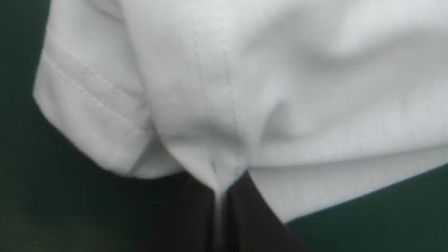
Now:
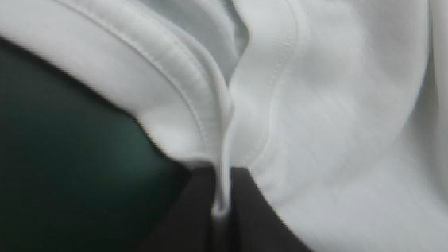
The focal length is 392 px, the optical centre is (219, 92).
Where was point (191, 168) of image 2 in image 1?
moved
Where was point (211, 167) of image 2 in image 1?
moved
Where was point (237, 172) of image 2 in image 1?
on the gripper
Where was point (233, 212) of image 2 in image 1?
on the gripper
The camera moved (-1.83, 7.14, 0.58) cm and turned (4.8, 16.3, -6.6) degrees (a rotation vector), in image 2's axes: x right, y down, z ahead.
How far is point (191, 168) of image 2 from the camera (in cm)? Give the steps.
Same point in image 1: it moved, so can't triangulate
Depth ≈ 11.6 cm
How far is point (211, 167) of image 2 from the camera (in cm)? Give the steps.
Same point in image 1: it moved, so can't triangulate
Depth ≈ 11.6 cm
